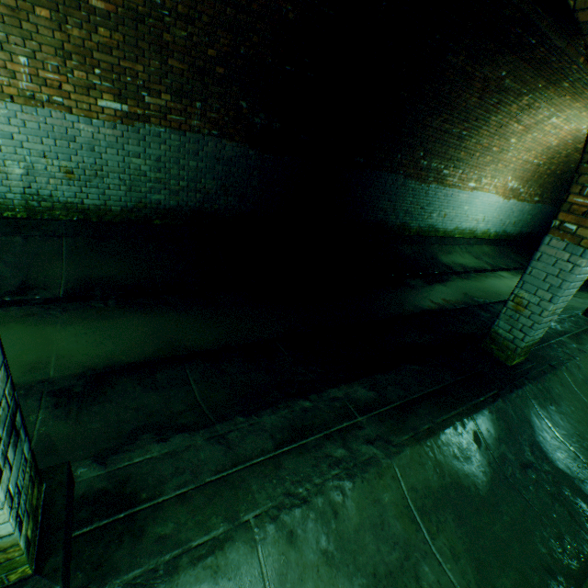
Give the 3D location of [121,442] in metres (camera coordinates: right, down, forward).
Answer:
(-1.31, 1.13, 2.23)

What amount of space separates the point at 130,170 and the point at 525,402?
6.69 meters

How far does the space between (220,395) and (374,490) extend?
1622mm

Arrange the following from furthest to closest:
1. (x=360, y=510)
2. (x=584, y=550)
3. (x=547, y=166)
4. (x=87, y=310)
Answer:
(x=547, y=166) > (x=87, y=310) > (x=584, y=550) > (x=360, y=510)

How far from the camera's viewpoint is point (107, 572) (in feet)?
5.06

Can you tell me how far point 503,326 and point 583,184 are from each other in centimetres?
173

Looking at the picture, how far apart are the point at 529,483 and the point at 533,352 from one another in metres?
2.50

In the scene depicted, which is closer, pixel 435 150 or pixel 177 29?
pixel 177 29

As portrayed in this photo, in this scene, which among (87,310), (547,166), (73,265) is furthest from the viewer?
(547,166)

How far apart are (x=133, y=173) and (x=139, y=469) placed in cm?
468

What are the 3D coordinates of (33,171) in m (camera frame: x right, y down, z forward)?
(-3.85, -1.81, 4.35)

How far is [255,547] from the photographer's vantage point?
1795 millimetres

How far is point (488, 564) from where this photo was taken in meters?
2.23

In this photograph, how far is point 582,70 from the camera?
5238 millimetres

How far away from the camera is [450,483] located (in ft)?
8.52

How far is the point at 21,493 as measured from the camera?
1265 mm

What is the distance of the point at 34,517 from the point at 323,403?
2105 mm

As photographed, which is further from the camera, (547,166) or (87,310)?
(547,166)

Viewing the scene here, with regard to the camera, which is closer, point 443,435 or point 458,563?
point 458,563

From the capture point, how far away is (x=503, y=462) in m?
2.96

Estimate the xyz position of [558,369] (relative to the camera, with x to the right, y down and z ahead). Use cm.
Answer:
(393, 113, 438)

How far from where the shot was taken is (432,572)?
2086 mm

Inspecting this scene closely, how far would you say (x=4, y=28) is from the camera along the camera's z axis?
139 inches
